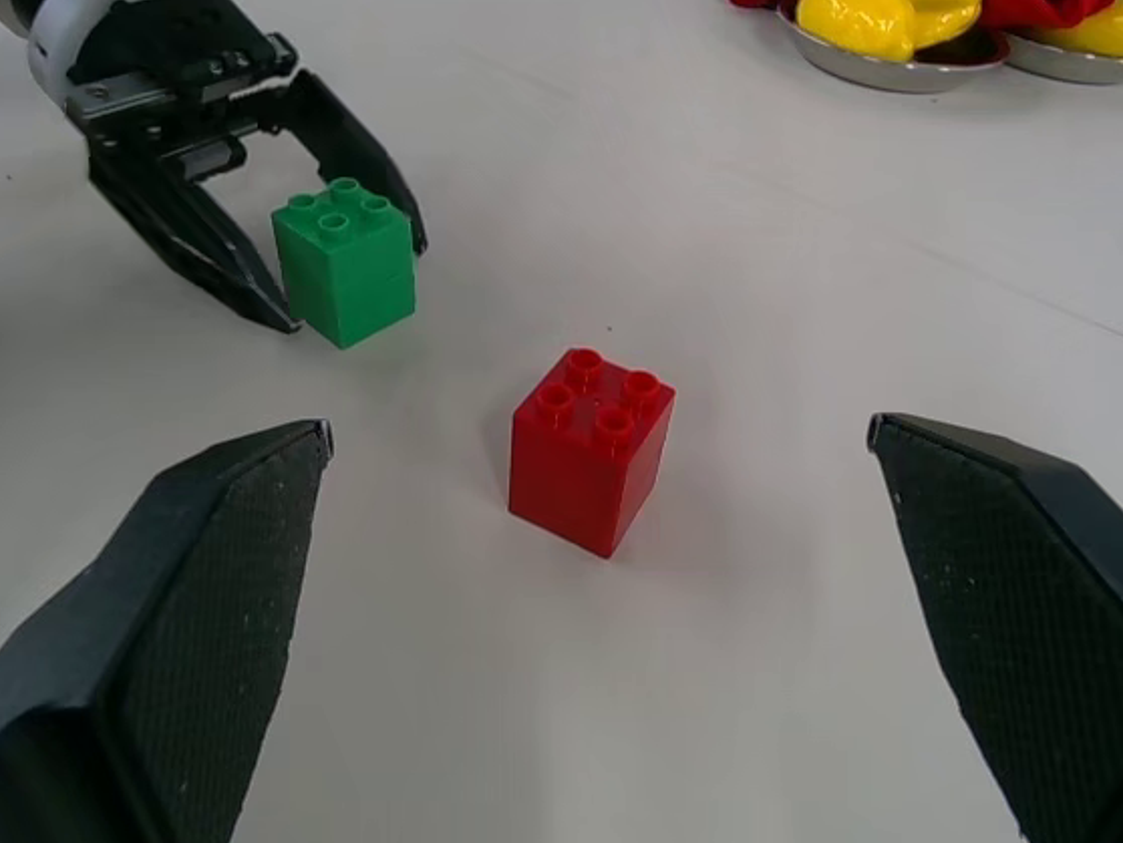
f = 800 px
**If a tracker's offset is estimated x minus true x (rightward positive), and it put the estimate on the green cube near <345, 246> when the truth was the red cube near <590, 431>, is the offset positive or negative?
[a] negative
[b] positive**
a

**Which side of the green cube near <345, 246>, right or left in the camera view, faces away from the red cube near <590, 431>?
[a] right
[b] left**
b

